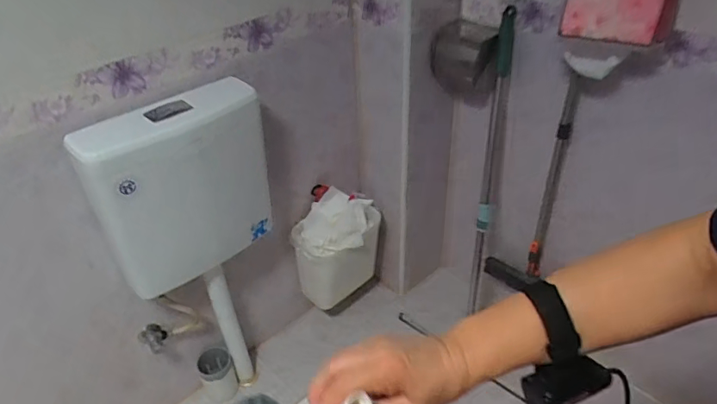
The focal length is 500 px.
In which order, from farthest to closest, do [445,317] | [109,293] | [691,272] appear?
[445,317]
[109,293]
[691,272]

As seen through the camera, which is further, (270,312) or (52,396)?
(270,312)

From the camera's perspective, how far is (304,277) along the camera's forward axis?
1502 millimetres

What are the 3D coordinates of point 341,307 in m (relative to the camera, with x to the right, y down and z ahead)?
(-0.056, 0.352, 1.672)

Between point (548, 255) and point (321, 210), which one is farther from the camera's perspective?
point (321, 210)

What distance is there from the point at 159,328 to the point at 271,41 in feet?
2.63

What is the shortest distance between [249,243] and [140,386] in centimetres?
47.3

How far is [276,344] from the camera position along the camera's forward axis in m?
1.57

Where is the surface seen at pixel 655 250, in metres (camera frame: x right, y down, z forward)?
(0.234, 0.038, 0.396)

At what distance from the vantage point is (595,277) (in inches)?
16.00

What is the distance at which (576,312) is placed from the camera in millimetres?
397

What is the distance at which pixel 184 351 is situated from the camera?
1.37 metres

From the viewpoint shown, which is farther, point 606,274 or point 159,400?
point 159,400

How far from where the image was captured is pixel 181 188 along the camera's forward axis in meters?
1.13

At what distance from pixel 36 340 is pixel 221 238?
0.44 m

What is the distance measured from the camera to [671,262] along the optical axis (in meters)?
0.38

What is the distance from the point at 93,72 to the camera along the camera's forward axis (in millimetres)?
942

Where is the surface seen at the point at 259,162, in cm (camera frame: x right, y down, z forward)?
(-24.2, -9.6, 122.8)

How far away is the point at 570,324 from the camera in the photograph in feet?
1.30

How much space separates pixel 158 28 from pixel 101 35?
11.3 cm

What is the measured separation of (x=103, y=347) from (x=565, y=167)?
1.20m

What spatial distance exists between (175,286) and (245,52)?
620 millimetres

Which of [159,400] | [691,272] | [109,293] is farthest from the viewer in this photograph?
[159,400]
